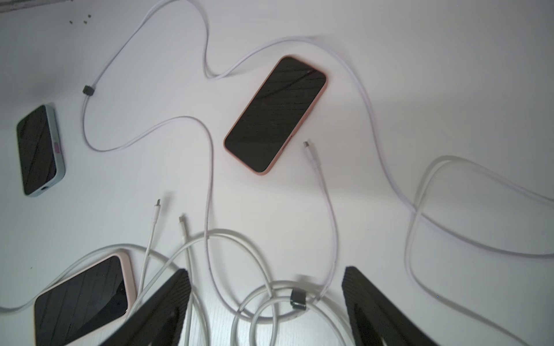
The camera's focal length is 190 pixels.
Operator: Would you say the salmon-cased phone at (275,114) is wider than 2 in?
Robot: Yes
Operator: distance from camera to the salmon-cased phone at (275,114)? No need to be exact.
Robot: 26 cm
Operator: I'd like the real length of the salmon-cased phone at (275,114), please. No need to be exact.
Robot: 16 cm
